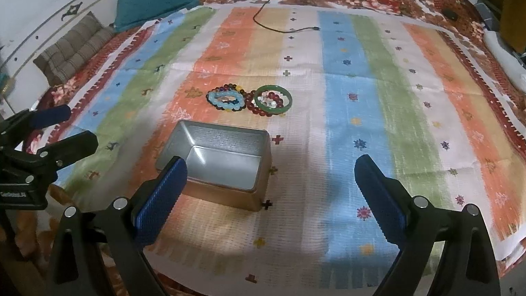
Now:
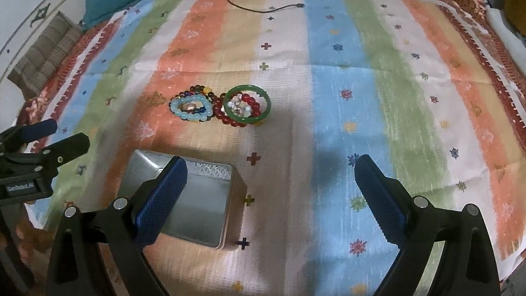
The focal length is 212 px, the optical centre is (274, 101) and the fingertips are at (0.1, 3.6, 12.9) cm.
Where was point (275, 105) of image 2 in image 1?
[296, 101]
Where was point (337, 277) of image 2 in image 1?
[348, 237]
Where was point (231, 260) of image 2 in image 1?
[255, 219]
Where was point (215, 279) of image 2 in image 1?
[238, 236]
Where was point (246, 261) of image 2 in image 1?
[268, 220]
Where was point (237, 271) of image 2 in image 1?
[259, 228]
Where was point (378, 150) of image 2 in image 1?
[379, 139]
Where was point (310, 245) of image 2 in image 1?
[323, 207]
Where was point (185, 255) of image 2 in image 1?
[212, 216]
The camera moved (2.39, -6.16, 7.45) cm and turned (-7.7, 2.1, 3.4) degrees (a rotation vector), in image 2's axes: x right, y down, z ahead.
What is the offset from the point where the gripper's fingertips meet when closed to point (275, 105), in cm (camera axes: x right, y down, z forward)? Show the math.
In image 1: (296, 101)
Lens distortion: small
With the camera's turn undone = (296, 101) rotated by (7.7, -2.1, -3.4) degrees = (287, 71)
Shift in y = 71 - 105 = -34 px
Pixels from centre = 71 - 101 = -30 px
Depth = (focal length * move down - pixels from centre * move ahead) / shift = (212 * (-6.16) - (-30) * 7.45) / (-34) = (-1305.92 - (-223.5)) / (-34) = -1082.42 / (-34) = 31.8 cm
Right of the camera = (x - centre x) * depth / focal length = (275 - 274) * 31.8 / 212 = 0.1 cm
Down from the camera = (y - centre y) * depth / focal length = (105 - 101) * 31.8 / 212 = 0.6 cm
From the fingertips = (right, down, depth) - fingertips = (0.1, 0.6, 31.8) - (0.1, 3.6, 12.9) = (0.0, -3.0, 18.9) cm
Is that point where the fingertips would close? no
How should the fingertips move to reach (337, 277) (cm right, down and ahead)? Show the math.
In image 1: (348, 237)
Lens distortion: too large to triangulate
Depth ~ 17.2 cm
Right of the camera ~ 7.3 cm
Down from the camera ~ 20.3 cm
From the fingertips = (right, down, depth) - fingertips = (7.3, 20.3, 17.2) - (0.1, 3.6, 12.9) = (7.2, 16.7, 4.3) cm
Is that point where the fingertips would close? no
